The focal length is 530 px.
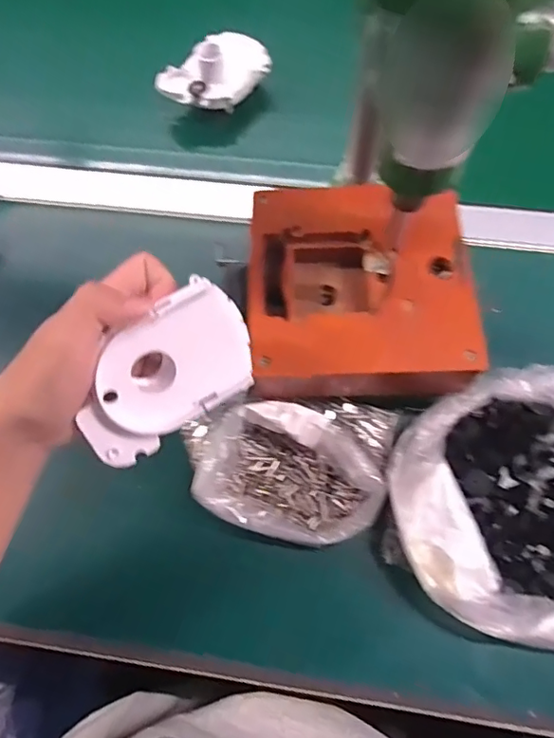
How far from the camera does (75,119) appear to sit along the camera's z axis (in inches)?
55.71

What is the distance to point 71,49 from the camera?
1.30 meters

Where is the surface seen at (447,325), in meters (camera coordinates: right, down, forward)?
(0.111, -0.028, 0.345)

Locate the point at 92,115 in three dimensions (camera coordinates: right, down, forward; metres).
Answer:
(-0.498, -0.684, 1.429)

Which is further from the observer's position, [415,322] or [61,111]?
[61,111]

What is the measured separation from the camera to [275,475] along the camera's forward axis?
0.38 meters

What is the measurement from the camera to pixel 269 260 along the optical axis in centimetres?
38.6

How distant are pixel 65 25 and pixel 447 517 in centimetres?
143.5

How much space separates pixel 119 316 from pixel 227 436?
14.0 cm

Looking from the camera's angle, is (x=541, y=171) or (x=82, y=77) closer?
(x=541, y=171)

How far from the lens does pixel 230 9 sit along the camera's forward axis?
143.9 centimetres

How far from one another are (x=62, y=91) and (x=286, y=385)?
1344mm

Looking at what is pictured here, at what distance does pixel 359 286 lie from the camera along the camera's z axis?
0.38 m

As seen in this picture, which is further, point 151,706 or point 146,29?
point 146,29

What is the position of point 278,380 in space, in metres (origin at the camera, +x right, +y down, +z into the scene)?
(0.001, 0.008, 0.362)

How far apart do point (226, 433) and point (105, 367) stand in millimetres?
120

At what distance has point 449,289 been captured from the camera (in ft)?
1.17

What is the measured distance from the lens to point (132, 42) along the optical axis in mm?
1366

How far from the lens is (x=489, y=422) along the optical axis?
0.37 meters

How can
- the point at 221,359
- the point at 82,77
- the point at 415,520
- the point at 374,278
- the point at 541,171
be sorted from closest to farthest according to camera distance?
the point at 221,359, the point at 415,520, the point at 374,278, the point at 541,171, the point at 82,77

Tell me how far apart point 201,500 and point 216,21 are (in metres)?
1.51

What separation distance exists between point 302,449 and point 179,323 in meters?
0.15

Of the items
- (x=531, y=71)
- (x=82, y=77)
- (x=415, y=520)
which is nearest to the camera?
(x=531, y=71)
